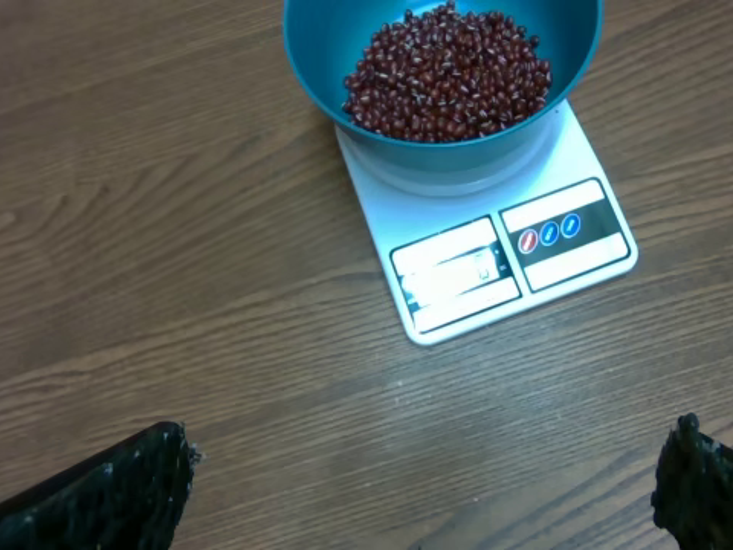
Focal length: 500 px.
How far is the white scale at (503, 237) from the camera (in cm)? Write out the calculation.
Physical size ≈ 15.2 cm
Edge pixels: (374, 241), (598, 160)
Apparent size = √((598 - 374)² + (241 - 160)²) = 238 px
Depth = focal length · physical size / apparent size = 500 · 15.2 / 238 = 31.9 cm
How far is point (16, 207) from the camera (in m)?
0.359
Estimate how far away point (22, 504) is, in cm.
6.2
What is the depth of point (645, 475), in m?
0.285
